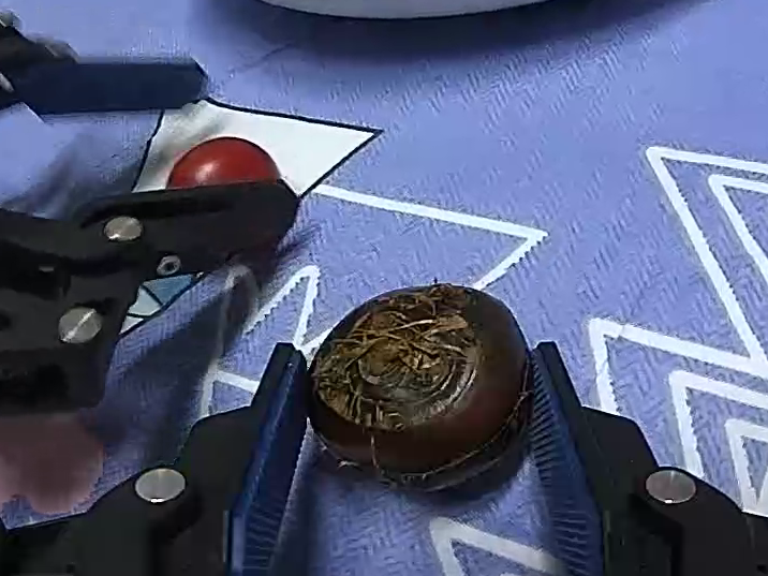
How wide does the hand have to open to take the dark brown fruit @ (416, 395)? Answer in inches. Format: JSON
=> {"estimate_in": 1.5}
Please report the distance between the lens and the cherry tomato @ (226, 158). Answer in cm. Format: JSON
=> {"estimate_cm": 16.7}
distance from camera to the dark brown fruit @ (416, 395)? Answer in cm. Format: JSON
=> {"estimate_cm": 10.5}
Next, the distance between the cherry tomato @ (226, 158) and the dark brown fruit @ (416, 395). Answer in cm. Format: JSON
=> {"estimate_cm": 9.0}
